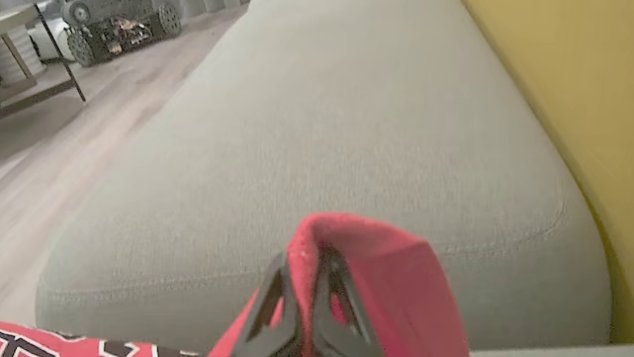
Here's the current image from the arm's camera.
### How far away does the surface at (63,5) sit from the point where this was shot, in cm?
312.7 cm

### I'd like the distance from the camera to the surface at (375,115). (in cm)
56.6 cm

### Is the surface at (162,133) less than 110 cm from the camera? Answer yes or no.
yes

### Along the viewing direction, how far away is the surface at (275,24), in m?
1.057 m

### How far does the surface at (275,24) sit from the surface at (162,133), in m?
0.465 m

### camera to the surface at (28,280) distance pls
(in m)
1.122 m

